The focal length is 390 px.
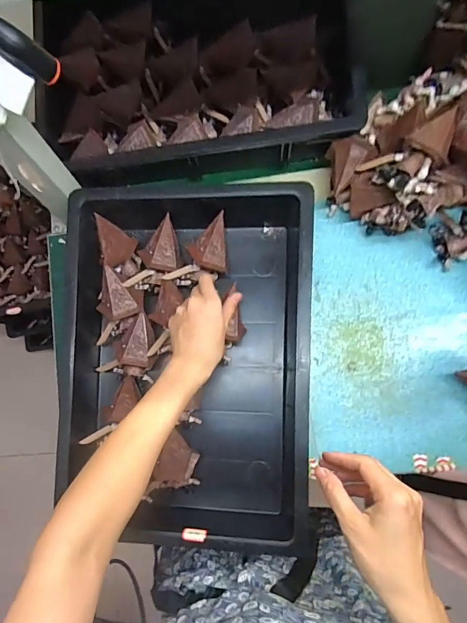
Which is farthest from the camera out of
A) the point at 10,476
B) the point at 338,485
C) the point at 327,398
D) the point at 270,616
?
the point at 10,476

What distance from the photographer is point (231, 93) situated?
61.3 cm

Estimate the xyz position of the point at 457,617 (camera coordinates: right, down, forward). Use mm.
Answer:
(650, 901, 1109)

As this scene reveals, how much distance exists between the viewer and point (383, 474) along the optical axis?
1.097ft

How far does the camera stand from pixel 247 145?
0.570 metres

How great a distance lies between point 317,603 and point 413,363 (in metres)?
0.333

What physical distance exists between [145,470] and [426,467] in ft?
1.288

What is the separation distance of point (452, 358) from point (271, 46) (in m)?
0.502

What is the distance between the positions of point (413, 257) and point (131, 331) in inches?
15.88

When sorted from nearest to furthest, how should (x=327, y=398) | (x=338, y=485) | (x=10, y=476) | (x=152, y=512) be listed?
(x=338, y=485)
(x=152, y=512)
(x=327, y=398)
(x=10, y=476)

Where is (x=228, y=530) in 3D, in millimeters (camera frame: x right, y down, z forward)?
(-8, 304, 505)

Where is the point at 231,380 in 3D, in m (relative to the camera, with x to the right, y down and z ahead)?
(-0.005, 0.103, 0.556)

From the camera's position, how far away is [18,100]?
360mm

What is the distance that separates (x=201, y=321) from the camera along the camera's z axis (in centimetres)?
46.3

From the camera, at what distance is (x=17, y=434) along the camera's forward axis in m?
1.387

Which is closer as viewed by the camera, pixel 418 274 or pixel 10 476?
pixel 418 274

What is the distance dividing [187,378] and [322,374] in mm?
226

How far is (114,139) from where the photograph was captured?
63.1cm

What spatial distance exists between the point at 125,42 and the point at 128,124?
110 mm

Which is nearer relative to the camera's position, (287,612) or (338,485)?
(287,612)

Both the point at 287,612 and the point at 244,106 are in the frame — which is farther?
the point at 244,106

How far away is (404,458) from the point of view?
0.541m

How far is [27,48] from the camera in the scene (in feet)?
1.128
